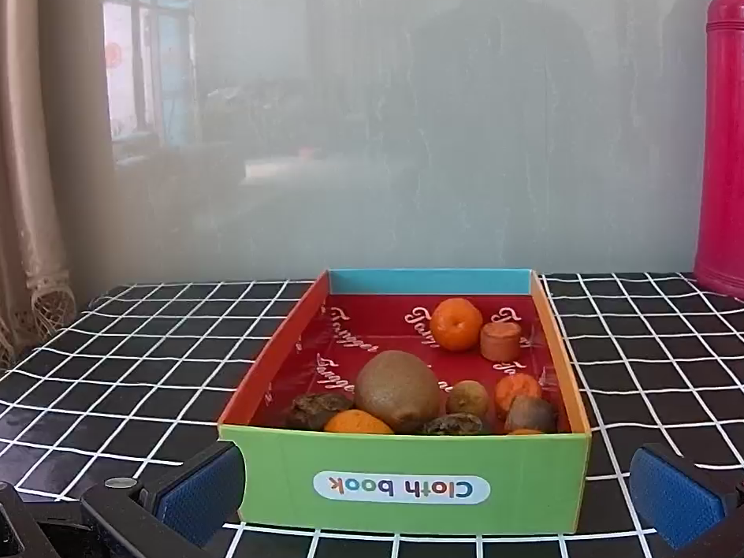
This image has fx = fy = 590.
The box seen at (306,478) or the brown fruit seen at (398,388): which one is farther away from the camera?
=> the brown fruit
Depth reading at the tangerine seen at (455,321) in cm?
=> 43.9cm
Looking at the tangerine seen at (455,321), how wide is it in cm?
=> 3.8cm
